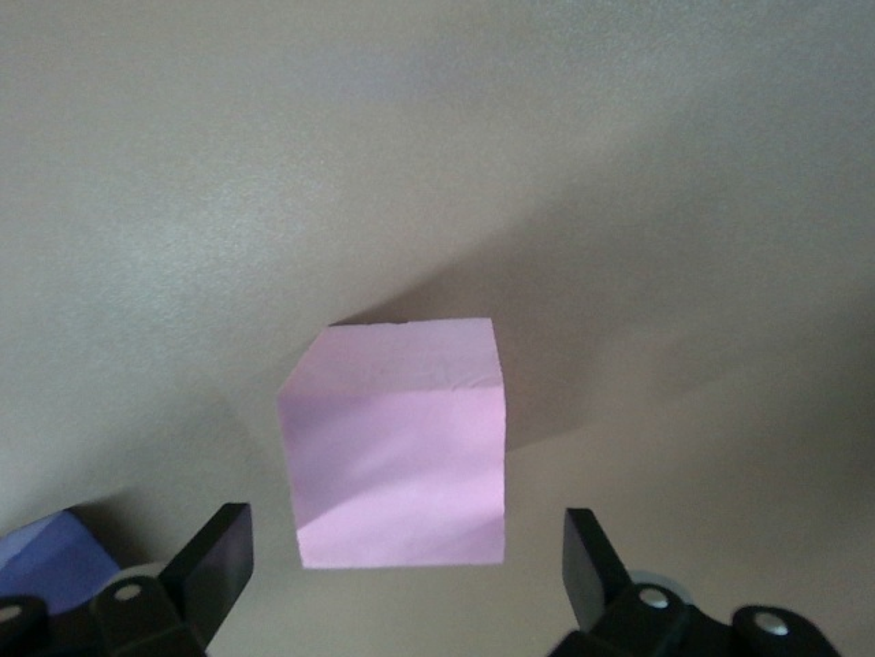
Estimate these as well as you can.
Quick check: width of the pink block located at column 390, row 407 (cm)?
6.0 centimetres
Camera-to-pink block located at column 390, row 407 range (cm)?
14.2 centimetres
